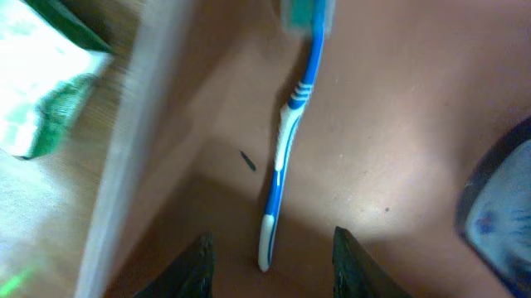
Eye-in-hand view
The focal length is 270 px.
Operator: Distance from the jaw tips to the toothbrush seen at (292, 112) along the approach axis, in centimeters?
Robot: The toothbrush seen at (292, 112) is 7.5 centimeters ahead.
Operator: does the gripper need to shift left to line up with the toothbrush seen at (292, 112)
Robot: No
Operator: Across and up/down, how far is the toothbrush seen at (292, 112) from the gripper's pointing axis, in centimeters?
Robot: It's 1.6 centimeters right and 2.7 centimeters up.
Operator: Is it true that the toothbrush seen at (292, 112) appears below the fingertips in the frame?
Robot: No.
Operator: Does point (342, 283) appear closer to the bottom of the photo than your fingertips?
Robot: Yes.
